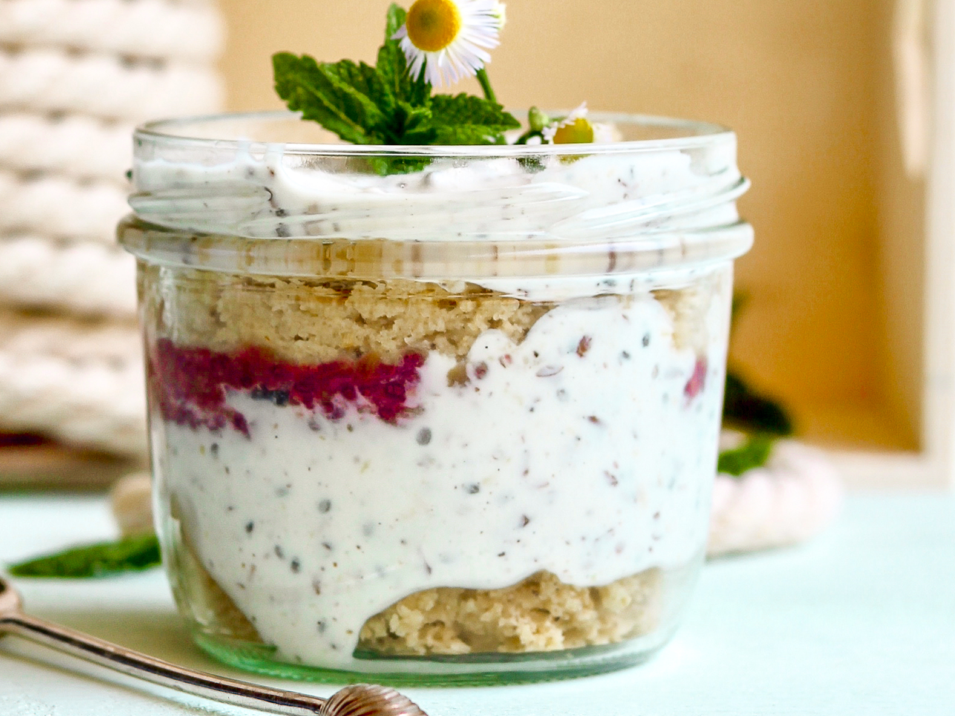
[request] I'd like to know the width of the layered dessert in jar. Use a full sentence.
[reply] Measured across, the layered dessert in jar comes to 0.082 m.
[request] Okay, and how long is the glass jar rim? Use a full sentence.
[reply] From one end to the other, the glass jar rim is roughly 0.089 m.
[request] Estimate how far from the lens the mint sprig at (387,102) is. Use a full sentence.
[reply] The mint sprig at (387,102) is at a depth of 0.347 m.
